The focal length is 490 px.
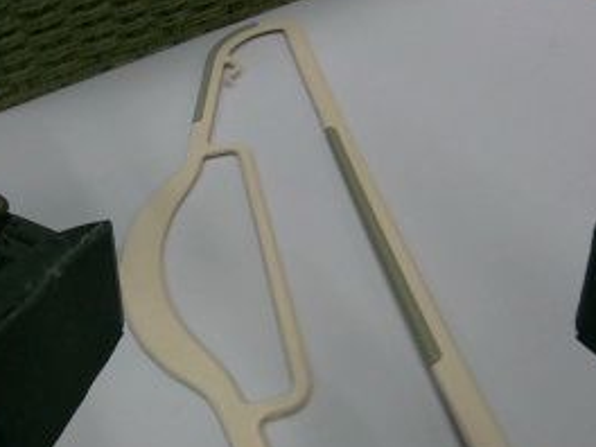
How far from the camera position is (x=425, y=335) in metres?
0.194

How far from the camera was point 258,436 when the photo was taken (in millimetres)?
173

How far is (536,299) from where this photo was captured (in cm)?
20.7

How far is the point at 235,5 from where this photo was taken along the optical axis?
36.3 centimetres

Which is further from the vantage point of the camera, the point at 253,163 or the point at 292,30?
the point at 292,30

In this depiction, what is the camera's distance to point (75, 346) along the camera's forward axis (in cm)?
7.7

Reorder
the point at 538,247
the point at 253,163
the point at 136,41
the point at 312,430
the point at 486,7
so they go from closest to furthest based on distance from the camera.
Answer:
the point at 312,430
the point at 538,247
the point at 253,163
the point at 136,41
the point at 486,7

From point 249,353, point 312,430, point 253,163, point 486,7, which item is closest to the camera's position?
point 312,430

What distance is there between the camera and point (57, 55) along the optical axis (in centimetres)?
31.0

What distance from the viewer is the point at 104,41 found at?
32.2cm

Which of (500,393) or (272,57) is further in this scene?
(272,57)

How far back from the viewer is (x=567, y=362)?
0.188m

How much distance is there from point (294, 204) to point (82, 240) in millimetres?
170

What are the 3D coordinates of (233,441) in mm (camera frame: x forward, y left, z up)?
(173, 22, -76)

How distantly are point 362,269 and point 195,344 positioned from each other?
0.078m

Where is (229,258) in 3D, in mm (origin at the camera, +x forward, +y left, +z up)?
(227, 32, -16)

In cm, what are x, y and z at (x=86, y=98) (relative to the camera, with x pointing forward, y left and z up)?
(31.5, 13.7, 8.1)

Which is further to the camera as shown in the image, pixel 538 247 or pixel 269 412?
pixel 538 247

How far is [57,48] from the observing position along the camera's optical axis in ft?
1.008

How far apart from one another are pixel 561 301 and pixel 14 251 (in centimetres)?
22.3

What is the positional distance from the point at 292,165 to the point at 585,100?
0.612 ft

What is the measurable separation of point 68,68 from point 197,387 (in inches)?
9.38
